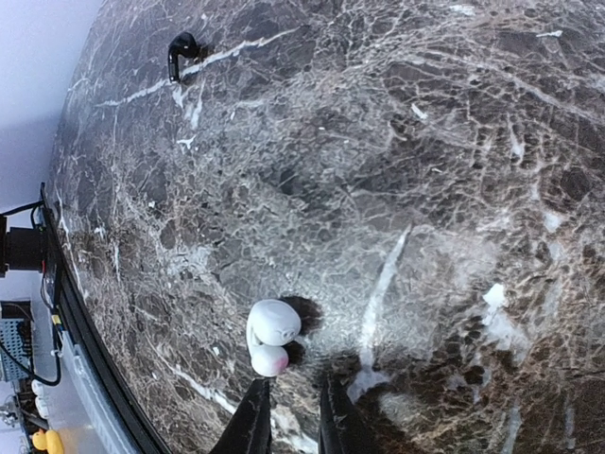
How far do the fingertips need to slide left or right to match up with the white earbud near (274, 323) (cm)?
Left by 0.6 centimetres.
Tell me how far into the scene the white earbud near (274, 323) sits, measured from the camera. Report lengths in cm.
About 10.1 centimetres.
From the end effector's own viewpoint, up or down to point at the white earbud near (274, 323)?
Up.
